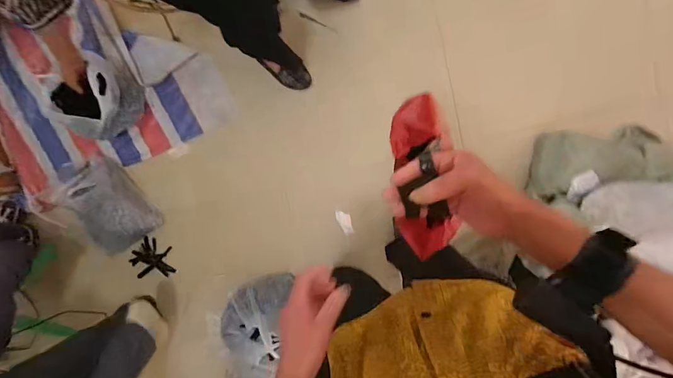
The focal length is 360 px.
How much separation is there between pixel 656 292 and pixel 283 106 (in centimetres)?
113.8

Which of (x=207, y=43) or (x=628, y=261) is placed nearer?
(x=628, y=261)

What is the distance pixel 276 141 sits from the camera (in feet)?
4.240

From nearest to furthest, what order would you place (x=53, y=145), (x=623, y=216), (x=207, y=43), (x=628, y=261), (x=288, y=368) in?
(x=628, y=261), (x=288, y=368), (x=623, y=216), (x=207, y=43), (x=53, y=145)

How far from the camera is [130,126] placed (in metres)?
1.192

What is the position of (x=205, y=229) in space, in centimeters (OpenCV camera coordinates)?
(-49.1, 15.2, 133.8)

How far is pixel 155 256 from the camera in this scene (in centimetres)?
129.0

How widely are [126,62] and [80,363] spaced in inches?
37.14

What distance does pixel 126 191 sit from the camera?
122.8cm

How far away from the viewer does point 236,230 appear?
136.3 cm

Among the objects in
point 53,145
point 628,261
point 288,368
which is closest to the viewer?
point 628,261

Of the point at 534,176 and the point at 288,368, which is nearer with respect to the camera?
the point at 288,368

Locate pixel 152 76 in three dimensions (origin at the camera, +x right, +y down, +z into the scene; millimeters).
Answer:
(-614, -376, 1197)

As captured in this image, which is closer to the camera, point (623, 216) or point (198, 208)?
point (623, 216)

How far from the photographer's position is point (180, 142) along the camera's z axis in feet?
4.068

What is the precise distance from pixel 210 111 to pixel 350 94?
1.627ft

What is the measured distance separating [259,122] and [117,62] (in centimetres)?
50.3

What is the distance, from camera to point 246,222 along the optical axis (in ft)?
4.414

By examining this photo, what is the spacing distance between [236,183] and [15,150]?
812mm

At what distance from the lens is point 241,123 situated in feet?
4.116

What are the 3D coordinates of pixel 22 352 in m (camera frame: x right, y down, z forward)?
(-1.082, 0.563, 1.233)

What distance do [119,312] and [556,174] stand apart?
4.742 feet

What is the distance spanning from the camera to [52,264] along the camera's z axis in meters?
1.361
